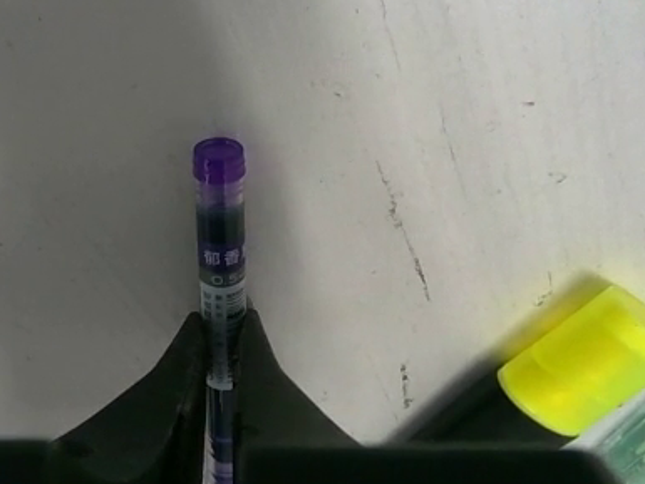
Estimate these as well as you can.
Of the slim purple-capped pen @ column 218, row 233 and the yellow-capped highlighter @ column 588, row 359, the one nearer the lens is the slim purple-capped pen.
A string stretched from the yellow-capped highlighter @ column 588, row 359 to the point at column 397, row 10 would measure 86 mm.
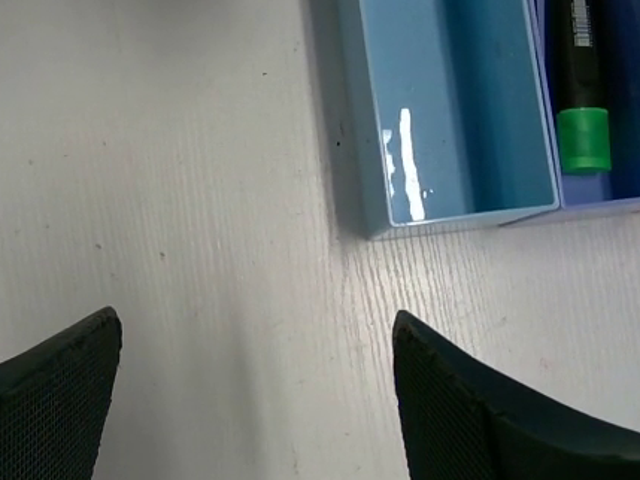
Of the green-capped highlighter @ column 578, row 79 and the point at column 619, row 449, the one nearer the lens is the point at column 619, row 449.
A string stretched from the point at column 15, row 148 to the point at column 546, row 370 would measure 315 mm.
